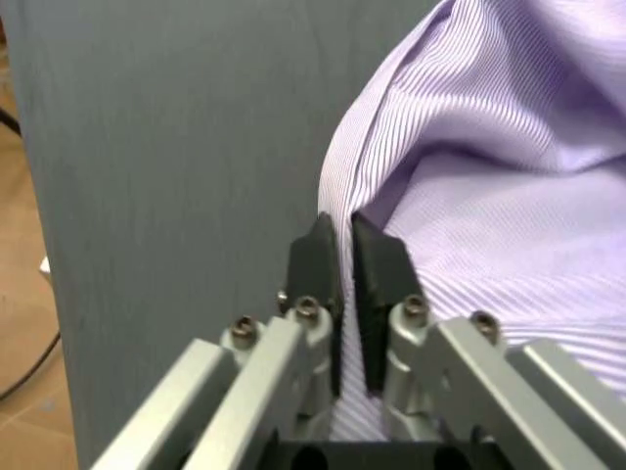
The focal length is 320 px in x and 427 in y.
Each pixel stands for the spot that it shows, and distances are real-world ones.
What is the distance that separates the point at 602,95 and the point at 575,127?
0.61 inches

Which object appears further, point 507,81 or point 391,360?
point 507,81

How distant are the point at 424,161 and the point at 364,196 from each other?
49 mm

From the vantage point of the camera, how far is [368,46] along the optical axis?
247mm

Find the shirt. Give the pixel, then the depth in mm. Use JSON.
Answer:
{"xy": [509, 176], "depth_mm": 160}

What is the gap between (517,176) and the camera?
16.0 cm

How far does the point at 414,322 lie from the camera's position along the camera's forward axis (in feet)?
0.283

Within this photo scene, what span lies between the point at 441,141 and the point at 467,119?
0.013m

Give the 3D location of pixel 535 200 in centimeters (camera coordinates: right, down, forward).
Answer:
(10.9, -1.2, 15.3)

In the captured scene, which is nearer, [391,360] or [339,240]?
[391,360]

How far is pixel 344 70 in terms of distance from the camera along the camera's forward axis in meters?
0.241

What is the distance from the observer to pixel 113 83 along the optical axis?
10.07 inches

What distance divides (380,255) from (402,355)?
2.8cm

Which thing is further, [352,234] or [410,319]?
[352,234]

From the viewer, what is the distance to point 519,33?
15.6 centimetres

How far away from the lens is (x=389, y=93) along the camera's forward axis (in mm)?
148

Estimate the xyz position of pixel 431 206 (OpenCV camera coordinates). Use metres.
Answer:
(0.059, -0.010, 0.153)

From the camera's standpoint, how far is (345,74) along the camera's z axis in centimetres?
24.0
